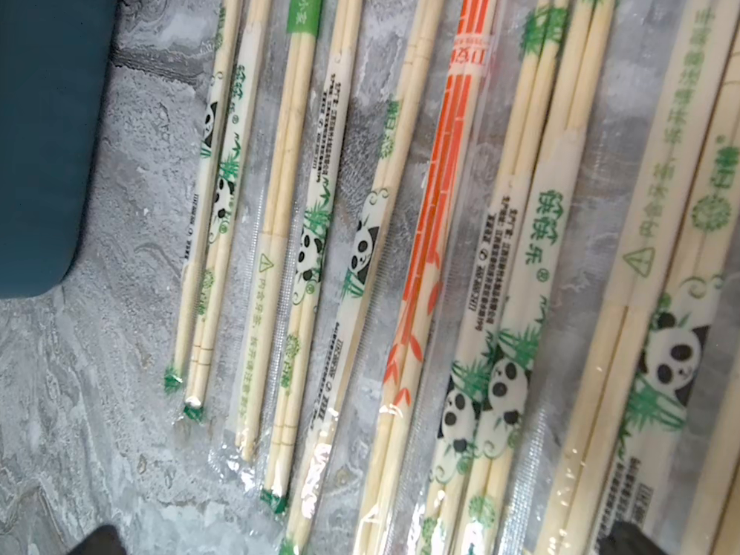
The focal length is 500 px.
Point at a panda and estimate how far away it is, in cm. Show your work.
Location: (671, 358)
Edges: (660, 392), (683, 327)
Size in pixels = √((683 − 660)² + (392 − 327)²) = 69 px
True size ≈ 1.5 cm
Depth = focal length × true size / size in pixels = 500 × 1.5 / 69 = 10.9 cm
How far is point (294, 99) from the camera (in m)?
0.194
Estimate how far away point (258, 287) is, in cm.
19.6
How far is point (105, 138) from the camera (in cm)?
27.5
